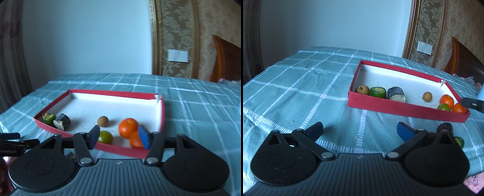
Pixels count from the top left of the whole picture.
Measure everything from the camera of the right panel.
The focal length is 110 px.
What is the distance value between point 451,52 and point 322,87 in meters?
1.321

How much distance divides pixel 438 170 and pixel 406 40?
88.2cm

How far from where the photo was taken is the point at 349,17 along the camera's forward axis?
2.168ft

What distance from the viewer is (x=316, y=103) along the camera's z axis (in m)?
0.200

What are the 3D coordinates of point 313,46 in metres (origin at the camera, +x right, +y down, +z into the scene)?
(-0.283, -0.299, 0.602)

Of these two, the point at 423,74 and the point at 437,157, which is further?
the point at 423,74

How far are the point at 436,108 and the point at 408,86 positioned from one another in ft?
0.338

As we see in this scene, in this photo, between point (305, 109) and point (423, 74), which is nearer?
point (305, 109)

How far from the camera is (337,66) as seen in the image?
361 millimetres

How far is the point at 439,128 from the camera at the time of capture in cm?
15.5

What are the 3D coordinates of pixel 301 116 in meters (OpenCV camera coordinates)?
(-0.099, 0.035, 0.167)

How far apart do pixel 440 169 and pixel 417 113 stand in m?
0.165

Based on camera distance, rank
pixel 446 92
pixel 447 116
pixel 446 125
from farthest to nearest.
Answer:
1. pixel 446 92
2. pixel 447 116
3. pixel 446 125

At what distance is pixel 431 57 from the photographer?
834 mm

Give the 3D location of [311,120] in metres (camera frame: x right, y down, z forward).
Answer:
(-0.079, 0.039, 0.166)

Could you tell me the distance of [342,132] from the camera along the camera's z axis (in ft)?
0.514

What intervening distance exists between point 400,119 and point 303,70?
0.292m

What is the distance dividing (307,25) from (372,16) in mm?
479

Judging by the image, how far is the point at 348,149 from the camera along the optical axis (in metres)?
0.134

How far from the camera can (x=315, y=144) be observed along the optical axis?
0.234 ft

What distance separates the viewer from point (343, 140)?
147 mm

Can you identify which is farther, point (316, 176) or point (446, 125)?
point (446, 125)

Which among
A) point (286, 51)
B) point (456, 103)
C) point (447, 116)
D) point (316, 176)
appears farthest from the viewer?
point (286, 51)
